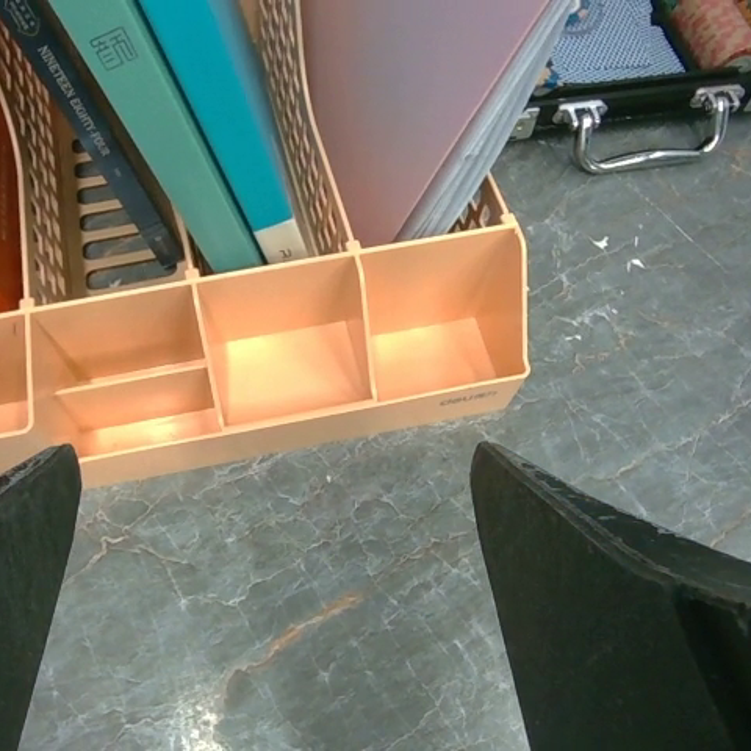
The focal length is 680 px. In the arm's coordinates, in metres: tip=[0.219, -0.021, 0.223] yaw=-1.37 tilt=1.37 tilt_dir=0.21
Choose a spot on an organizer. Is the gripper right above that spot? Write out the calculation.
Organizer: pixel (182, 371)
Where the gripper would land: (298, 613)
Offset right in the picture ≈ -0.056 m
Offset up in the picture ≈ 0.110 m
Picture right, in the arm's axes = (cos(yaw), sin(yaw)) = (cos(-1.37), sin(-1.37)) = (0.199, -0.980)
Picture up, in the arm's axes = (-sin(yaw), cos(yaw)) = (0.980, 0.199)
Move = offset right * picture right + offset up * picture up = -0.056 * (0.199, -0.980) + 0.110 * (0.980, 0.199) = (0.097, 0.077) m
New position = tip + move = (0.219, -0.021) + (0.097, 0.077) = (0.316, 0.056) m
Length of the move = sqrt(0.097^2 + 0.077^2) = 0.124 m
Lined up (within 0.02 m)? 0.124 >= 0.02, so no
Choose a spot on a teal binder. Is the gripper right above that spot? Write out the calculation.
Teal binder: pixel (232, 251)
Where the gripper would land: (298, 613)
Offset right in the picture ≈ -0.026 m
Offset up in the picture ≈ 0.152 m
Picture right, in the arm's axes = (cos(yaw), sin(yaw)) = (cos(-1.37), sin(-1.37)) = (0.199, -0.980)
Picture up, in the arm's axes = (-sin(yaw), cos(yaw)) = (0.980, 0.199)
Move = offset right * picture right + offset up * picture up = -0.026 * (0.199, -0.980) + 0.152 * (0.980, 0.199) = (0.144, 0.056) m
New position = tip + move = (0.219, -0.021) + (0.144, 0.056) = (0.363, 0.035) m
Length of the move = sqrt(0.144^2 + 0.056^2) = 0.155 m
Lined up (within 0.02 m)? 0.155 >= 0.02, so no
